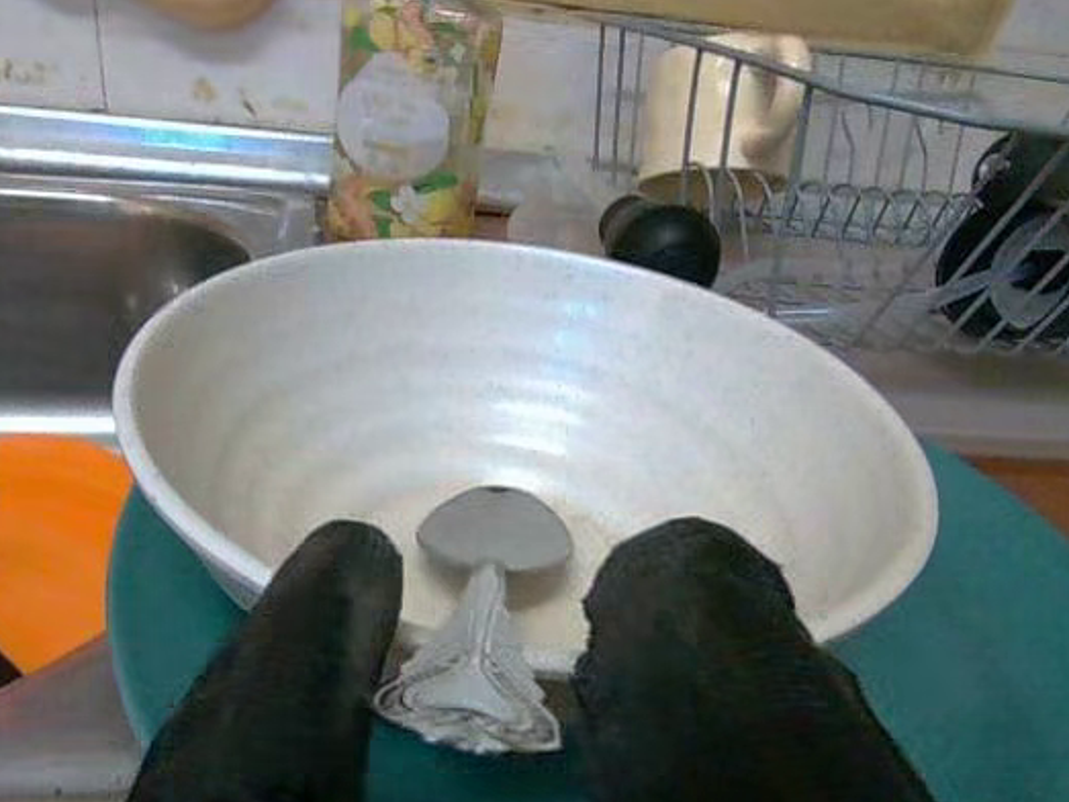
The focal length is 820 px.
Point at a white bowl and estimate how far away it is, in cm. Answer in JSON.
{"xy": [364, 381], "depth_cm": 22.9}
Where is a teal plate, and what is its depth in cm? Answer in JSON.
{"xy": [978, 622], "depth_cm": 20.3}
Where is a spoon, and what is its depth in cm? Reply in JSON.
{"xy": [469, 694], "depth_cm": 9.8}
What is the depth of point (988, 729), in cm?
17.7
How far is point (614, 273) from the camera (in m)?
0.236
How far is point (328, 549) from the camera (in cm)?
9.4
